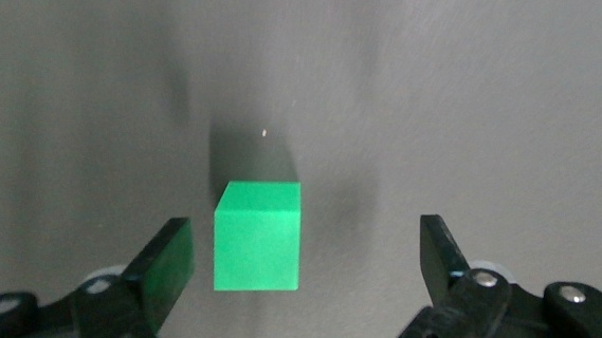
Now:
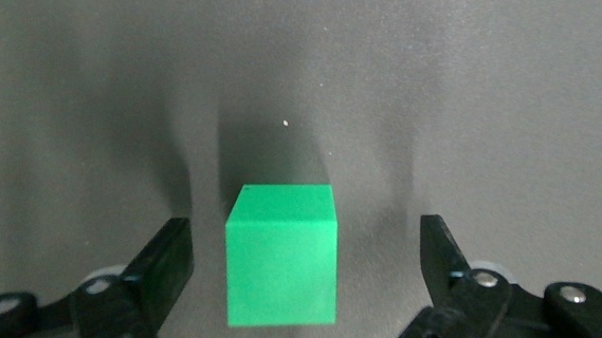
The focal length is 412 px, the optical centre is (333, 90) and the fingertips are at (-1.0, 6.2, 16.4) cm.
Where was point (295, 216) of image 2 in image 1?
[269, 207]
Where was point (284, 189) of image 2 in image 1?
[261, 186]
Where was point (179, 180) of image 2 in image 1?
[175, 177]
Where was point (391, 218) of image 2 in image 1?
[350, 210]
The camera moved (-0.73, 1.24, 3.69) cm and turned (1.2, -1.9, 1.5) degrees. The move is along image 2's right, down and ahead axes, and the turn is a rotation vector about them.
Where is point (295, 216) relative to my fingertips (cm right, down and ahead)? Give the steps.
Match in image 1: (269, 207)
Lens distortion: small
Without the rotation = (269, 207) rotated by (-1.2, 1.9, -1.5) degrees = (286, 217)
Shift in x = 286 - 295 = -9 px, too small to triangulate
Depth by eye ≈ 12.9 cm
Right of the camera = (x - centre x) · depth / focal length = (295 - 333) · 12.9 / 412 = -1.2 cm
Down from the camera = (y - centre y) · depth / focal length = (216 - 90) · 12.9 / 412 = 3.9 cm
From the fingertips = (right, down, depth) - fingertips = (-1.2, 3.9, 12.9) - (-1.0, 6.2, 16.4) = (-0.2, -2.3, -3.5) cm
Between the fingers? no
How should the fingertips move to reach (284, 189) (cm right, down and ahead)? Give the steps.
Match in image 1: (261, 186)
Lens distortion: small
Without the rotation = (261, 186) rotated by (-1.2, 1.9, -1.5) degrees = (277, 196)
Shift in x = 277 - 284 = -7 px, too small to triangulate
Depth by eye ≈ 15.5 cm
Right of the camera = (x - centre x) · depth / focal length = (284 - 333) · 15.5 / 412 = -1.8 cm
Down from the camera = (y - centre y) · depth / focal length = (189 - 90) · 15.5 / 412 = 3.7 cm
From the fingertips = (right, down, depth) - fingertips = (-1.8, 3.7, 15.5) - (-1.0, 6.2, 16.4) = (-0.8, -2.5, -0.9) cm
Between the fingers? no
